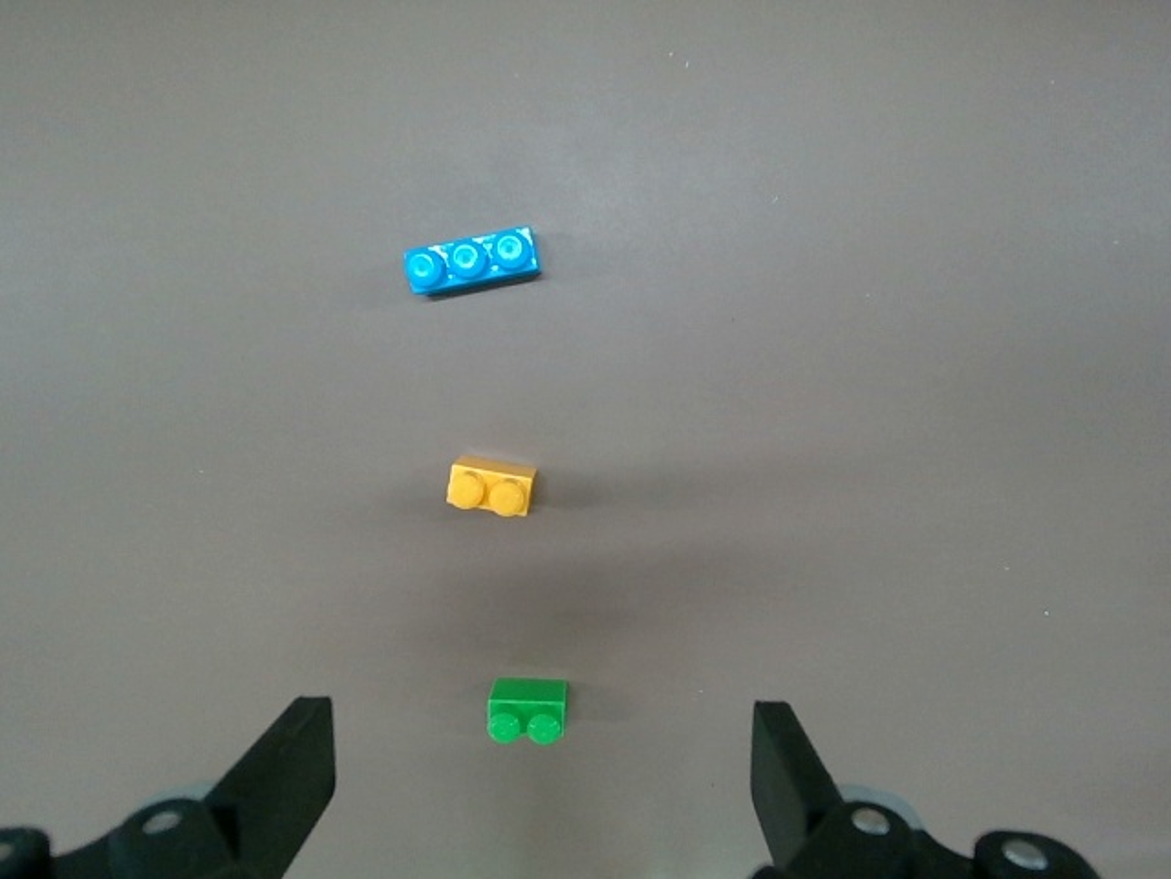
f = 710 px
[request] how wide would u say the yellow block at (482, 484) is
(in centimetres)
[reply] 3.7
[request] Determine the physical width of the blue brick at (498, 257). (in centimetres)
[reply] 3.3
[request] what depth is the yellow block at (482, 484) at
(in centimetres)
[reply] 54.1
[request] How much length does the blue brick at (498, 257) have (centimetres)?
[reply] 9.6
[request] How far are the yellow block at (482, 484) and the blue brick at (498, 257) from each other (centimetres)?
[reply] 16.8
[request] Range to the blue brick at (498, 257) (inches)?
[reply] 20.0
